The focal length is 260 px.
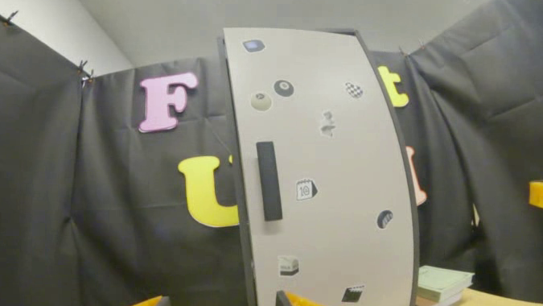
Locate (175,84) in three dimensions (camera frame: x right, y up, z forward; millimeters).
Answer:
(-429, 365, 1091)

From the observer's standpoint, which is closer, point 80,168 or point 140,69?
point 80,168

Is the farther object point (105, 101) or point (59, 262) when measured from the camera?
point (105, 101)

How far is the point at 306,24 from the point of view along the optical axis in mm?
2207

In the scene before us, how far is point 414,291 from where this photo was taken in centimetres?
40.0

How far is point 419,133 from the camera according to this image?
1.083 m

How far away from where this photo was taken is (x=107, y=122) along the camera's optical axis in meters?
0.970

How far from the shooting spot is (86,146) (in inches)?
35.49

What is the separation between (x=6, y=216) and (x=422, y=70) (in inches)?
77.19

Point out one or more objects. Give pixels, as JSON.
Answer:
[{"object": "dark handle", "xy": [269, 181]}, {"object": "tall grey cabinet", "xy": [330, 197]}]

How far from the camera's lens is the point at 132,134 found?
970 mm

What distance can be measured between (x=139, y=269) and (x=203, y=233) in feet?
1.005

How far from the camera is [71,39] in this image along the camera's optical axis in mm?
1282

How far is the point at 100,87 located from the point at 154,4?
1301 mm

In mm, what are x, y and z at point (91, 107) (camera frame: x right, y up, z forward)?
(-834, 264, 979)

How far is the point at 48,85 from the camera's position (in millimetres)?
750

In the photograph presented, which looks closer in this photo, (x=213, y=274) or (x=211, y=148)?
(x=213, y=274)

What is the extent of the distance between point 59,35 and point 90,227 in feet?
4.915
